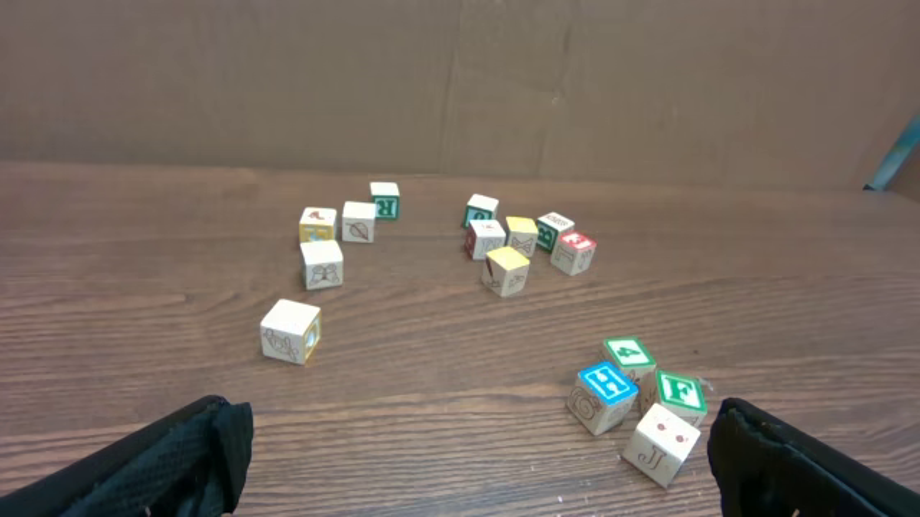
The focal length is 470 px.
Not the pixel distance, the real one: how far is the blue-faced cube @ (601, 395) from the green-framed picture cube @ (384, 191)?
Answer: approximately 30.7 cm
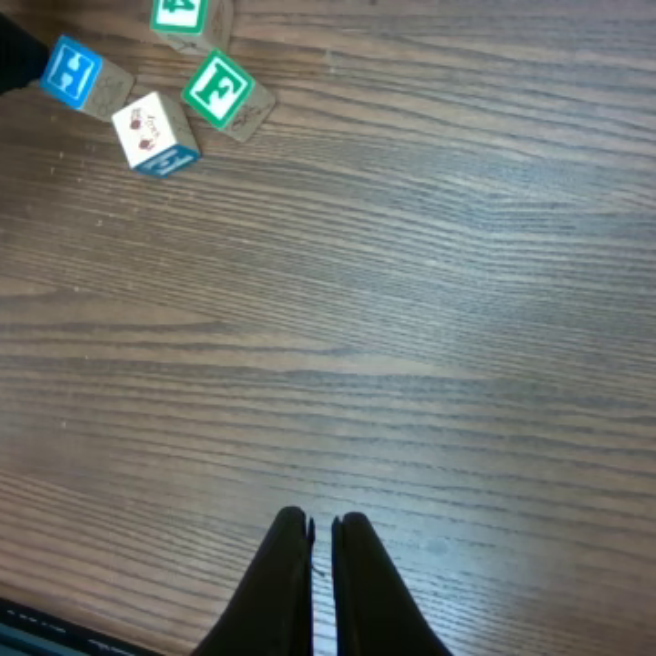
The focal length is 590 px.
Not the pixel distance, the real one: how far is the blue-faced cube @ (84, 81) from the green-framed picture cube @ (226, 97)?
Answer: approximately 7.8 cm
